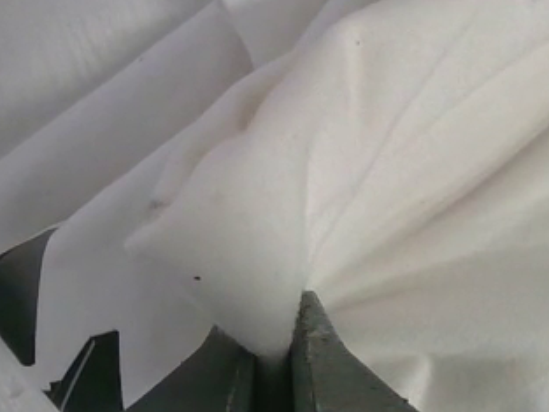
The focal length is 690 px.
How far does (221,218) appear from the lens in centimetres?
12.1

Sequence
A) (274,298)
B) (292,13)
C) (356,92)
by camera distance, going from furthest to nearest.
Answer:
(292,13) > (356,92) > (274,298)

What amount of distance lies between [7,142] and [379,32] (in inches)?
3.92

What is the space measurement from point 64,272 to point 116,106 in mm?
50

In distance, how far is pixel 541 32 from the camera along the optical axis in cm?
16.2

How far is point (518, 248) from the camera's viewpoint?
17.9cm

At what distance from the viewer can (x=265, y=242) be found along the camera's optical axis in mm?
122

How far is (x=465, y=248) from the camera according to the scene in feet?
0.570

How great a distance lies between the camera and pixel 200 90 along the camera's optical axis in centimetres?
18.8

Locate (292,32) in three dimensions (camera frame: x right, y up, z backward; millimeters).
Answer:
(5, 47, -190)

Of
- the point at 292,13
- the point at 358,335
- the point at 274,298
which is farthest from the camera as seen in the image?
the point at 292,13

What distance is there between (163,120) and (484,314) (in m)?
0.098

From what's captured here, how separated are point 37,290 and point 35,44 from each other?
6.7 cm

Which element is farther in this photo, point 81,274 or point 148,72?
point 148,72

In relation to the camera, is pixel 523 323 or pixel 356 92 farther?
pixel 523 323

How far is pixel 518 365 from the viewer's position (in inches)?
6.98

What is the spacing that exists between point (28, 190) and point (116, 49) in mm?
44

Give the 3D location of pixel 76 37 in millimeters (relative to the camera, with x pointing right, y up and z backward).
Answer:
(-52, 44, -182)

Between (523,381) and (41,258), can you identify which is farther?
(523,381)

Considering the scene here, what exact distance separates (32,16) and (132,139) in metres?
0.040

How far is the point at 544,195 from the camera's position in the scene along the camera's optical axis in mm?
179

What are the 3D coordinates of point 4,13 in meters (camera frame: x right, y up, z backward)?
(-0.068, 0.049, -0.175)

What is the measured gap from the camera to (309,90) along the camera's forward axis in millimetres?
140
